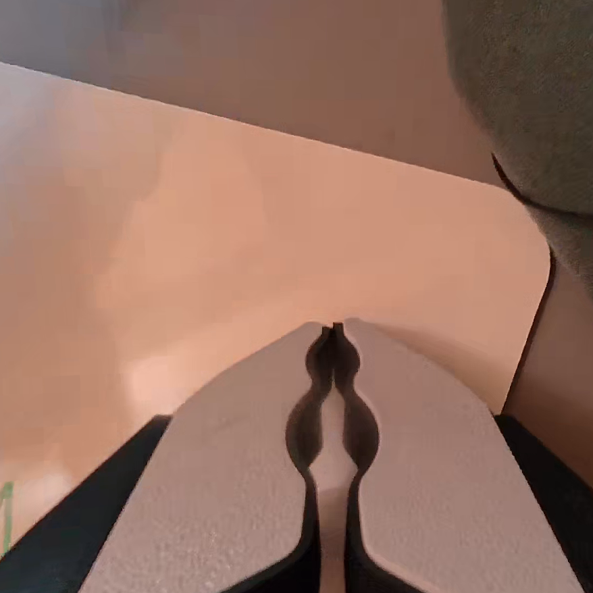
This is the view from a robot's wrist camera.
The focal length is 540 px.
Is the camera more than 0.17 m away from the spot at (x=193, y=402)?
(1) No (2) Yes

1

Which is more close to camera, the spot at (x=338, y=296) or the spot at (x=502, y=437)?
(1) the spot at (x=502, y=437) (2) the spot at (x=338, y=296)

1

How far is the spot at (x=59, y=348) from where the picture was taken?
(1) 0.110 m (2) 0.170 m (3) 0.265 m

2

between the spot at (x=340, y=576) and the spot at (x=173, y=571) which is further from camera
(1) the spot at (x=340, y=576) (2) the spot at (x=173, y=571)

1

